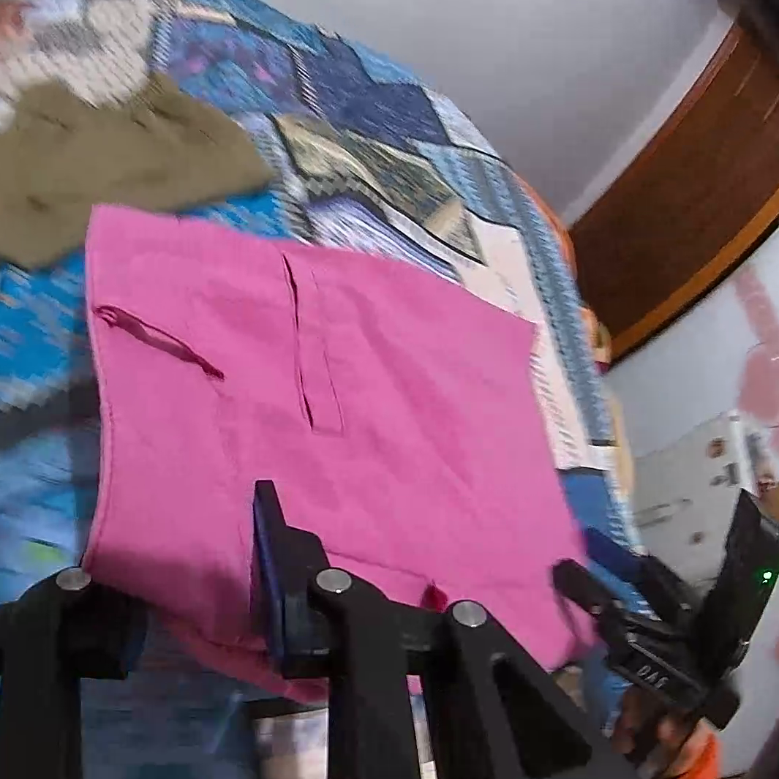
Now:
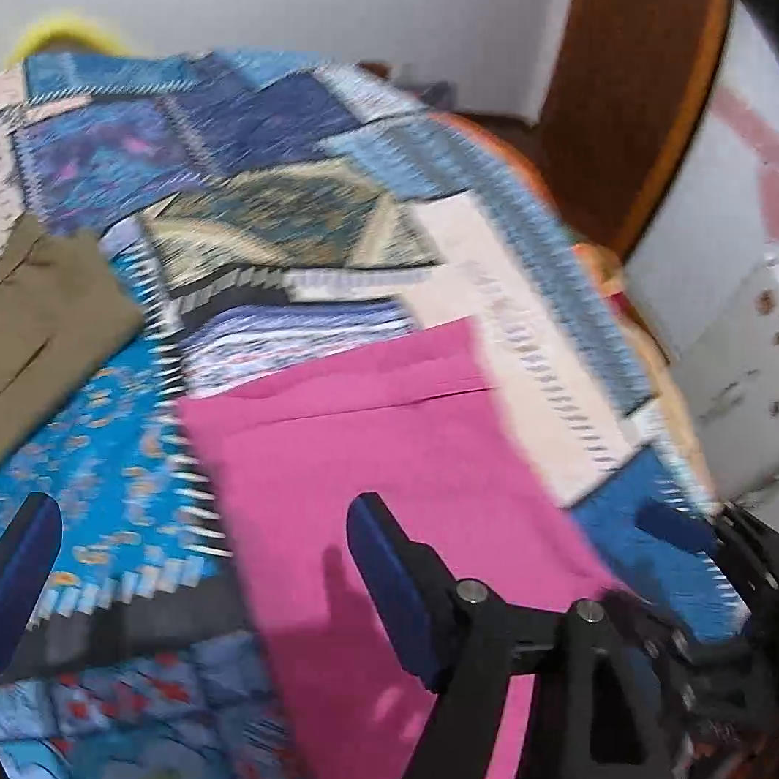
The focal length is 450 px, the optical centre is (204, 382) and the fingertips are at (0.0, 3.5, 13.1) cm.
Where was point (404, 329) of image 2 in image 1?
[457, 287]
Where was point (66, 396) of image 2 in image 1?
[178, 213]
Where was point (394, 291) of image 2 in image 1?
[452, 262]
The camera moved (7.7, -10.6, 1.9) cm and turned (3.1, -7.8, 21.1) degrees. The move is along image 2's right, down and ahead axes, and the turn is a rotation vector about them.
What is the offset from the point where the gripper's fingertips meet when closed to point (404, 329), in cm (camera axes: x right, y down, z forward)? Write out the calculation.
Same point in image 1: (457, 287)
Lens distortion: too large to triangulate
Depth by eye ≈ 28.7 cm
Right of the camera ≈ 13.8 cm
Down from the camera ≈ -3.6 cm
Offset = (right, down, depth) - fingertips = (13.8, -3.6, 28.7) - (0.0, 3.5, 13.1) = (13.8, -7.1, 15.6) cm
Would closing now pinch that exact spot? no
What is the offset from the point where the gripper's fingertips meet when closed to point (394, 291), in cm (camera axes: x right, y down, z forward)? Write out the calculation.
Same point in image 1: (452, 262)
Lens distortion: too large to triangulate
Depth by eye ≈ 31.5 cm
Right of the camera ≈ 14.5 cm
Down from the camera ≈ -6.9 cm
Offset = (right, down, depth) - fingertips = (14.5, -6.9, 31.5) - (0.0, 3.5, 13.1) = (14.5, -10.4, 18.4) cm
Would closing now pinch that exact spot? no
